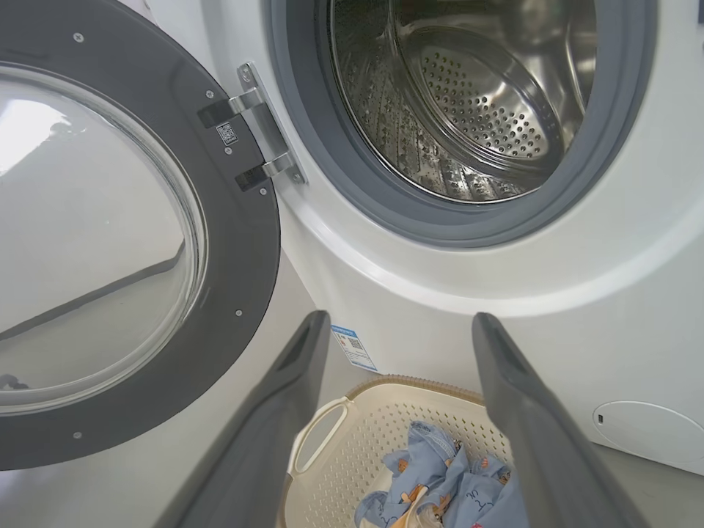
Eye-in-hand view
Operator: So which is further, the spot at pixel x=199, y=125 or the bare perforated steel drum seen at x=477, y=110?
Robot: The bare perforated steel drum seen at x=477, y=110.
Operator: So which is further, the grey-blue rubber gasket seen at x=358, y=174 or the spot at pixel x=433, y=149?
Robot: The spot at pixel x=433, y=149.
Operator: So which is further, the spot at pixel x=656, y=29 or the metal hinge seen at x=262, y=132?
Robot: The metal hinge seen at x=262, y=132.
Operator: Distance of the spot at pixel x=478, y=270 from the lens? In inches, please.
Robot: 14.0 inches.
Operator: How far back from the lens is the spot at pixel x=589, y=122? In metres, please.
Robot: 0.213 metres.
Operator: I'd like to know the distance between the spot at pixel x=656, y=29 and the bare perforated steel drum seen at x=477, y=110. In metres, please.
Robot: 0.398 metres.
